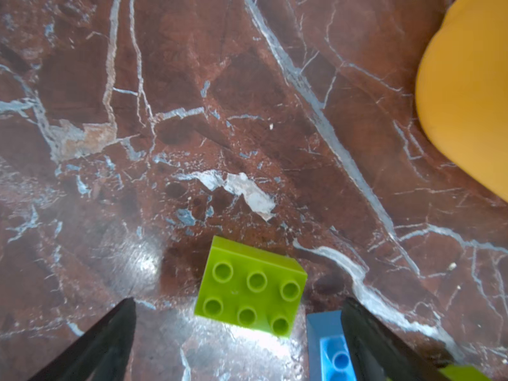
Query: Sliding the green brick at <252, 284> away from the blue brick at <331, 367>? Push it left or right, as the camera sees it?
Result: left
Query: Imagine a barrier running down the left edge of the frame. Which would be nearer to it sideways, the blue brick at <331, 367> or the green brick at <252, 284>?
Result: the green brick
